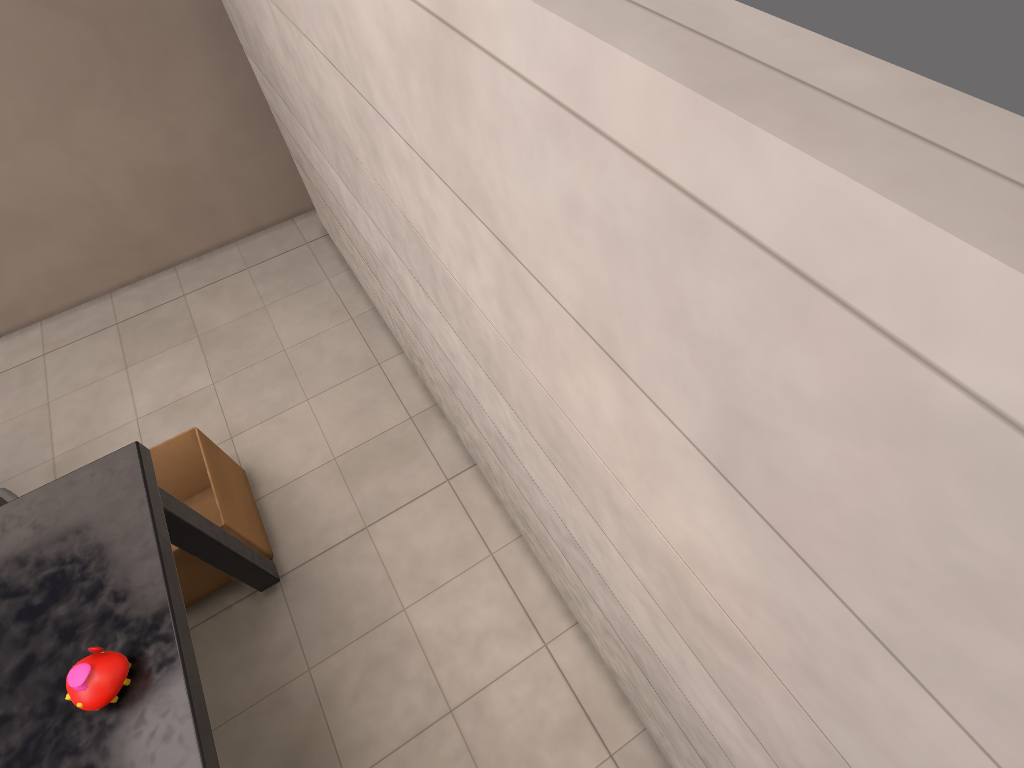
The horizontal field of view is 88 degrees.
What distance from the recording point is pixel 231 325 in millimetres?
2459

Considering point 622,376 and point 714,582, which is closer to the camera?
point 622,376

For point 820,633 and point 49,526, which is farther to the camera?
point 49,526

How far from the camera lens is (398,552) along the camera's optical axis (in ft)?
5.861

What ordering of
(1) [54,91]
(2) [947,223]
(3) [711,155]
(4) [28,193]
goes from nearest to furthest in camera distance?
(2) [947,223], (3) [711,155], (1) [54,91], (4) [28,193]

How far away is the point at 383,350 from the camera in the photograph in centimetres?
230.1

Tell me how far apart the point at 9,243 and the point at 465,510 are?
2311 mm

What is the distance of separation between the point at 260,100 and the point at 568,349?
2.505 m

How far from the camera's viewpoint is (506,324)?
0.801 m

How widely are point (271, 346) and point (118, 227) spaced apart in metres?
0.955

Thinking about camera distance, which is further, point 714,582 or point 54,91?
point 54,91

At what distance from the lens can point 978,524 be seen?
0.266m

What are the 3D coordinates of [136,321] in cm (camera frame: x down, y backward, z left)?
(-29.7, -252.3, 178.5)

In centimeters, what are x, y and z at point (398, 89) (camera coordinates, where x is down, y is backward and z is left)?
(-39.9, -71.9, 15.4)

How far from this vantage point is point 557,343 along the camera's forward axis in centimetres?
65.4

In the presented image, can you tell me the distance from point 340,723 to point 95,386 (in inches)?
71.53

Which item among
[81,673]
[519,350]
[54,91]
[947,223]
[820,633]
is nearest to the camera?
[947,223]

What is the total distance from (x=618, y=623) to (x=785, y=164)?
1.060 m

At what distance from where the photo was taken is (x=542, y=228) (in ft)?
1.762

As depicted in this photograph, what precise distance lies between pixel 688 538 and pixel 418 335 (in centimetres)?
123.9

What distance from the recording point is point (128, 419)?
7.198 ft

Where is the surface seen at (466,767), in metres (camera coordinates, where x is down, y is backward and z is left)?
(1.036, -1.434, 0.123)

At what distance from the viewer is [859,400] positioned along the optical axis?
293mm
